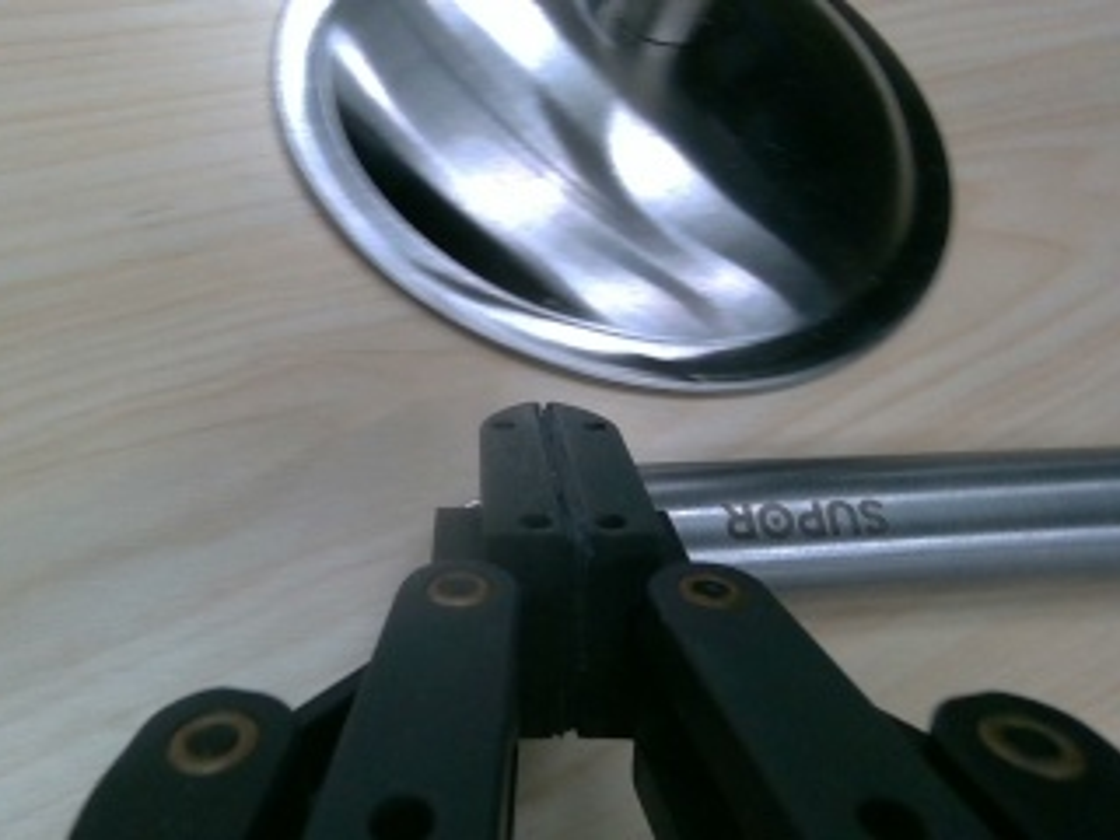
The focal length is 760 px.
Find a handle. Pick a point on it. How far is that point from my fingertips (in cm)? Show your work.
Where the fingertips would meet: pixel (534, 470), depth ~ 11.4 cm
Handle: pixel (932, 516), depth ~ 11.7 cm
Forward = object depth - fingertip depth = 11.7 - 11.4 = 0.3 cm
Right of the fingertips ~ 6.2 cm
Down from the fingertips ~ 0.7 cm
Distance = sqrt(forward**2 + right**2 + down**2) = sqrt(0.3**2 + 6.2**2 + 0.7**2) = 6.2 cm
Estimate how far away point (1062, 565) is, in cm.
11.6
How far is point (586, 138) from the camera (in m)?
0.15
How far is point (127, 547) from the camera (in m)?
0.11
